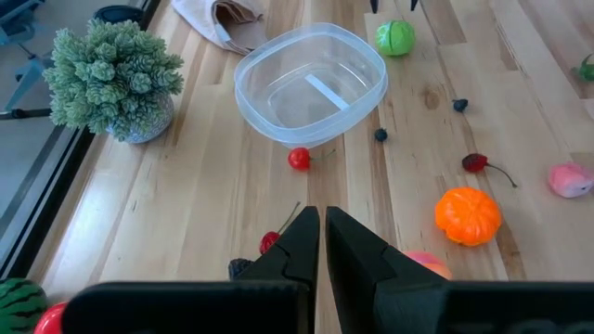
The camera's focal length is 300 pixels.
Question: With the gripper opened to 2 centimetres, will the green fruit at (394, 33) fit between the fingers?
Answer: Nope.

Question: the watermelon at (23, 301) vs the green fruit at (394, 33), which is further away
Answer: I'd go with the green fruit.

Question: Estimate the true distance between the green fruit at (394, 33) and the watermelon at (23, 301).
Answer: Best guess: 21 inches.

